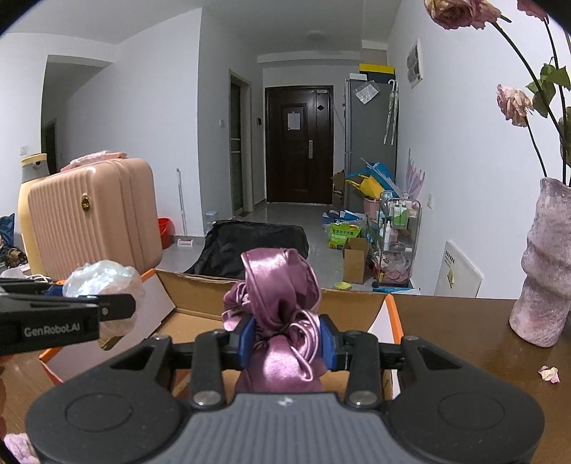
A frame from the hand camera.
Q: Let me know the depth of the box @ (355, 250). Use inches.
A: It's 77.3in away.
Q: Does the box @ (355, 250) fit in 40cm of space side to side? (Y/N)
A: Y
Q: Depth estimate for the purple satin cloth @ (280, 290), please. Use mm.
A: I'd say 131mm.
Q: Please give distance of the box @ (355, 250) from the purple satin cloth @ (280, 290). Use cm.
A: roughly 190.6cm
